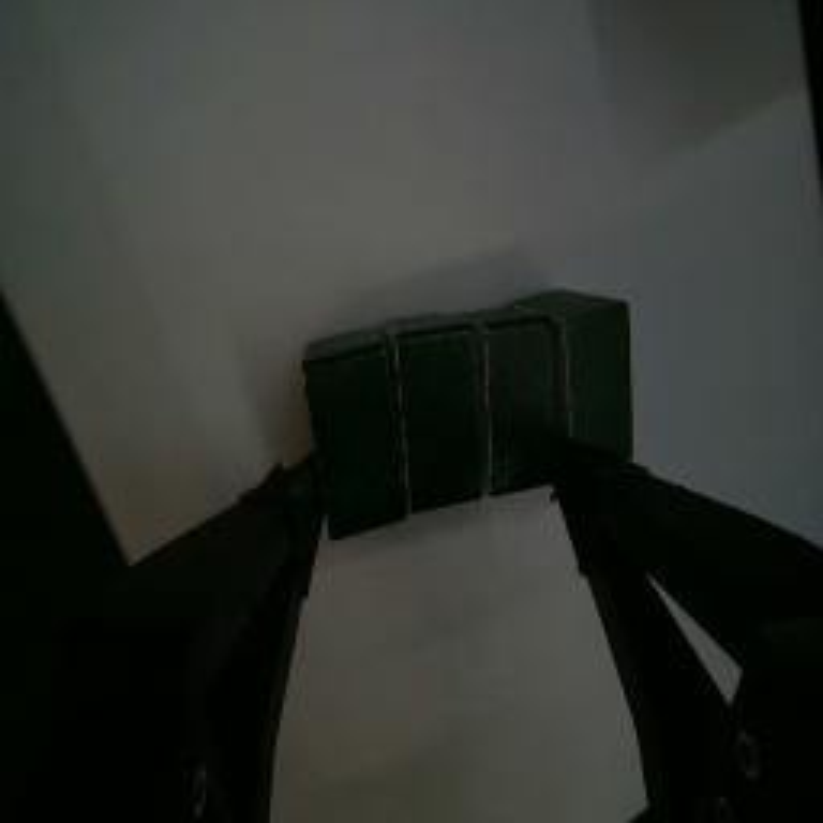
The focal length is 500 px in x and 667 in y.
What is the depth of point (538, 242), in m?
0.19
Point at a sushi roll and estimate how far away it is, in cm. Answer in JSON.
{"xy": [477, 413], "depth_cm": 14.0}
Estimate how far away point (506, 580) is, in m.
0.20
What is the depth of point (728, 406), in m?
0.22
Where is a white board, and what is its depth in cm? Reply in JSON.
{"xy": [290, 194], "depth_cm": 16.5}
